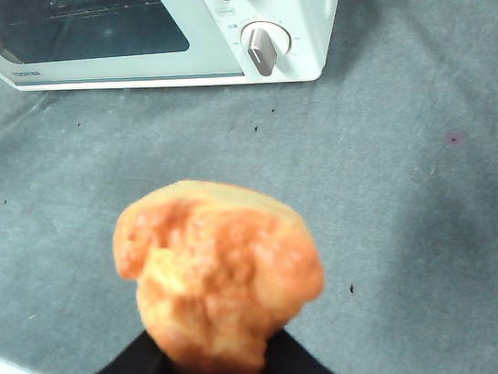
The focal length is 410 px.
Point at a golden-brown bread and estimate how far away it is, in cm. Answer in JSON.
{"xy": [218, 277], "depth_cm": 8.3}
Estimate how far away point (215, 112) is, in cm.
39.8
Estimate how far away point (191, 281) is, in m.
0.083
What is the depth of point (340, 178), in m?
0.326
